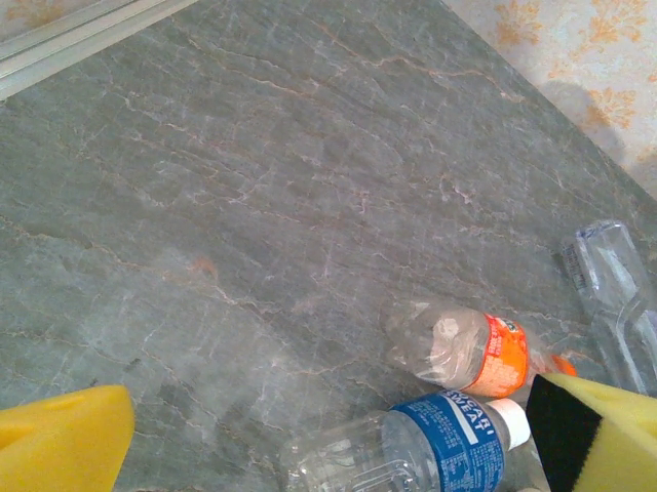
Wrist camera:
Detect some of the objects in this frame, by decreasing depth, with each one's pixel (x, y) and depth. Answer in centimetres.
1. clear plastic bottle: [607, 271]; 35.0 cm
2. plastic bottle with orange label: [448, 344]; 25.0 cm
3. clear plastic bottle: [447, 440]; 22.2 cm

